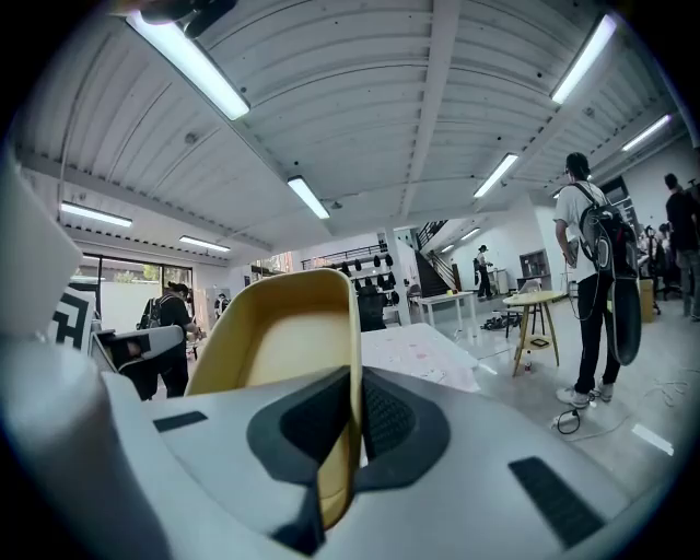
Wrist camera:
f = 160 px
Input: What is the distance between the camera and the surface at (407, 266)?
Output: 5.894 metres
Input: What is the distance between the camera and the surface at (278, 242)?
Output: 4.622 metres
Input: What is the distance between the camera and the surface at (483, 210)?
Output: 3.733 metres
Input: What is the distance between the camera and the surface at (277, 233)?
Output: 4.035 metres
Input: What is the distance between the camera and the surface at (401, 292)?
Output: 3.936 metres
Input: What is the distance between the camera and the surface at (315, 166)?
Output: 2.110 metres
